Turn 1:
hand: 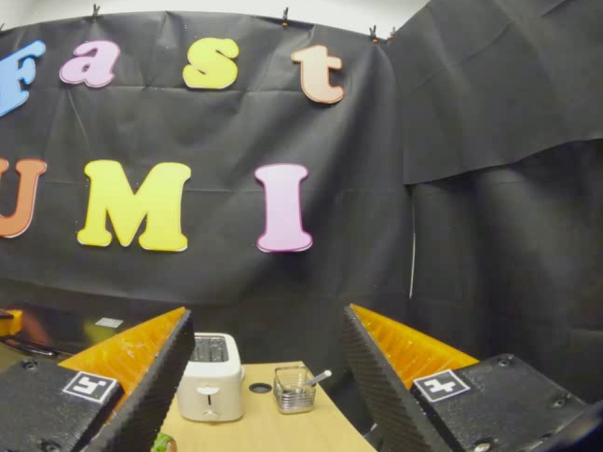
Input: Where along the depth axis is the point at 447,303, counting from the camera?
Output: The distance from the camera to the point at 447,303 is 33.9 inches.
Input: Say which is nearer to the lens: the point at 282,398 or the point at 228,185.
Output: From the camera's viewpoint, the closer of the point at 282,398 and the point at 228,185 is the point at 282,398.
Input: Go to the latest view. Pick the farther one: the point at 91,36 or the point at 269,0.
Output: Of the point at 91,36 and the point at 269,0, the one sitting further away is the point at 269,0.
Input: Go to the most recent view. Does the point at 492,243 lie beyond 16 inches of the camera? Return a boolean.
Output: True
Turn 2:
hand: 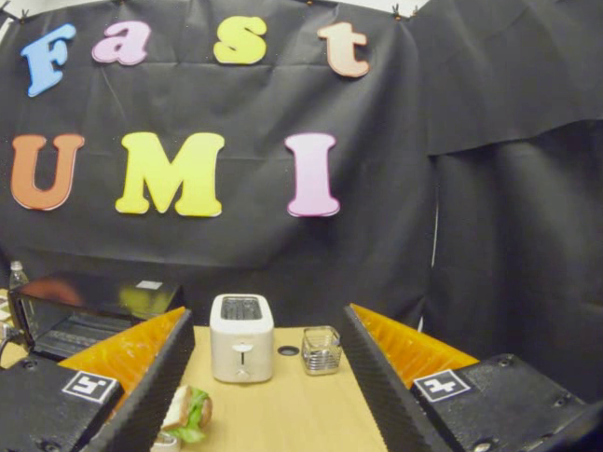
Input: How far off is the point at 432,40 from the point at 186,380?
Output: The actual distance between the point at 186,380 and the point at 432,40 is close to 58.2 inches.
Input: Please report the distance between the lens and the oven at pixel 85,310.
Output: The oven at pixel 85,310 is at a depth of 18.5 inches.
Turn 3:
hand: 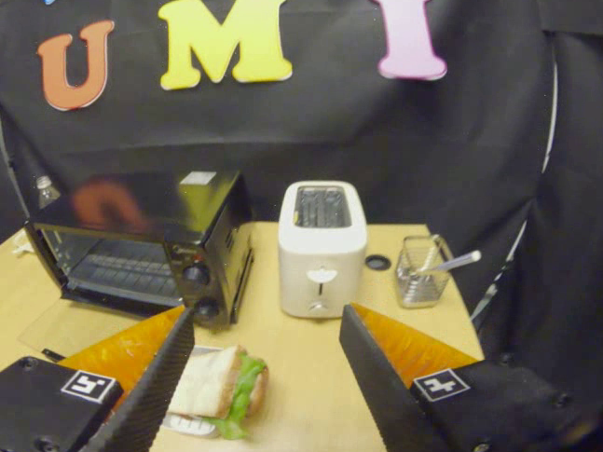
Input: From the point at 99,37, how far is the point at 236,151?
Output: The estimated distance from the point at 236,151 to the point at 99,37 is 22.7 inches.
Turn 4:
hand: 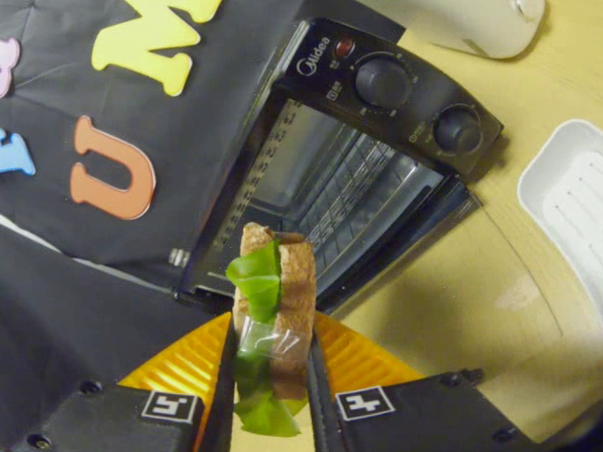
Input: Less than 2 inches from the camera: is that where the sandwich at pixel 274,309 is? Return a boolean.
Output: False
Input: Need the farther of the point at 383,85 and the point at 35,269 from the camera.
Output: In this photo, of the point at 383,85 and the point at 35,269, the more distant one is the point at 35,269.
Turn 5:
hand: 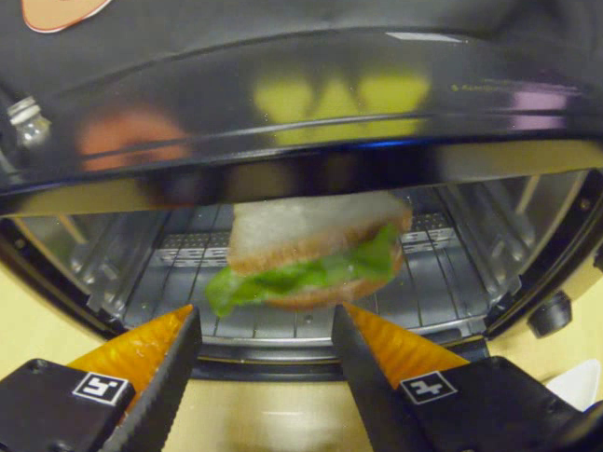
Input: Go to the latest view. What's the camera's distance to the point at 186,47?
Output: From where the picture was taken, the point at 186,47 is about 15.4 inches away.
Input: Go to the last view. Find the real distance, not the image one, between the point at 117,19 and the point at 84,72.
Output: The point at 84,72 lies at a distance from the point at 117,19 of about 5.3 inches.
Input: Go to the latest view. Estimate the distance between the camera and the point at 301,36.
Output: Looking through the camera, the point at 301,36 is about 15.7 inches away.
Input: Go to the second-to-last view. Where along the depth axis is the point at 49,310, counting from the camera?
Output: The camera is separated from the point at 49,310 by 33.8 inches.
